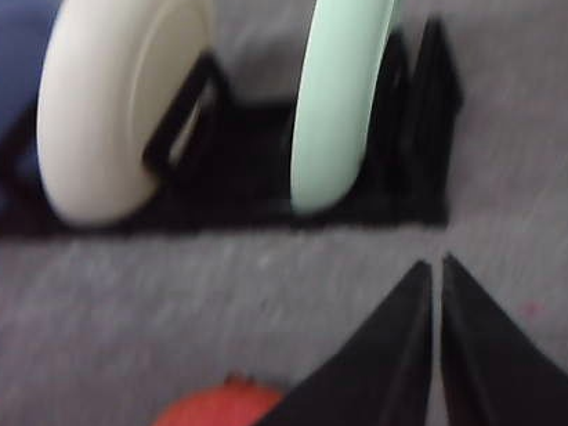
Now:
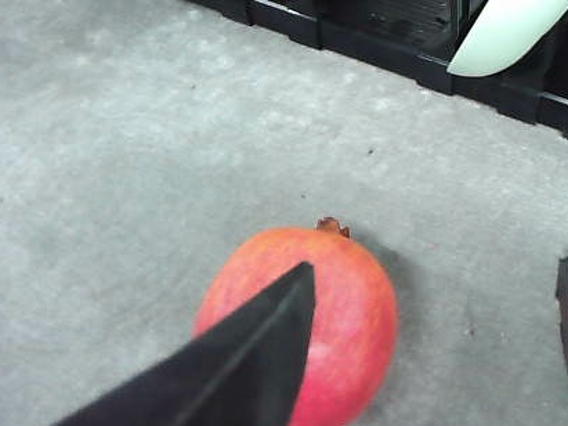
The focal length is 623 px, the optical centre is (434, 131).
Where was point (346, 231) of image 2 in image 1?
[251, 380]
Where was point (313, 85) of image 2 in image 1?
[198, 267]
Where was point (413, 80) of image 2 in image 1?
[287, 229]
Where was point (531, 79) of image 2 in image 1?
[375, 193]
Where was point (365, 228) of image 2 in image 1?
[276, 373]
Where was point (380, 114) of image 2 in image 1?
[264, 269]
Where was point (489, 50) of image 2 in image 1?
[320, 180]
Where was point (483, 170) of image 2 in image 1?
[365, 282]
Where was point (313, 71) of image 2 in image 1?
[195, 255]
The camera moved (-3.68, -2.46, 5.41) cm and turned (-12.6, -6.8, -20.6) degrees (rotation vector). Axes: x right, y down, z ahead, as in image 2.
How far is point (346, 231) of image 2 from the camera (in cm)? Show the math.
In image 1: (251, 380)
Lens distortion: small
Without the rotation = (251, 380) rotated by (12.6, 6.8, 20.6) degrees = (289, 169)
Shift in y = 169 - 231 = -62 px
Pixels from centre = 169 - 131 = 38 px
Depth = (focal length · move down - pixels from centre · move ahead) / shift = (623 · (-2.46) - 38 · 5.41) / (-62) = (-1532.58 - 205.58) / (-62) = -1738.16 / (-62) = 28.0 cm
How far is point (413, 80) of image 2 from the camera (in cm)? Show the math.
In image 1: (287, 229)
Lens distortion: small
Without the rotation = (287, 229) rotated by (12.6, 6.8, 20.6) degrees = (362, 50)
Shift in x = 362 - 413 = -51 px
Pixels from centre = 362 - 434 = -72 px
Depth = (focal length · move right - pixels from centre · move ahead) / shift = (623 · (-3.68) - (-72) · 5.41) / (-51) = (-2292.64 - (-389.52)) / (-51) = -1903.12 / (-51) = 37.3 cm
